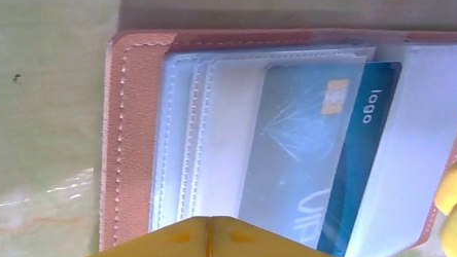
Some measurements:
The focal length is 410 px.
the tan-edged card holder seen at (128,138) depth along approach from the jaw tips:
1.1 cm.
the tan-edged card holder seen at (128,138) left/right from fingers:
2.0 cm left.
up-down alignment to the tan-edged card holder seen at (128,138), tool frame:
1.3 cm up.
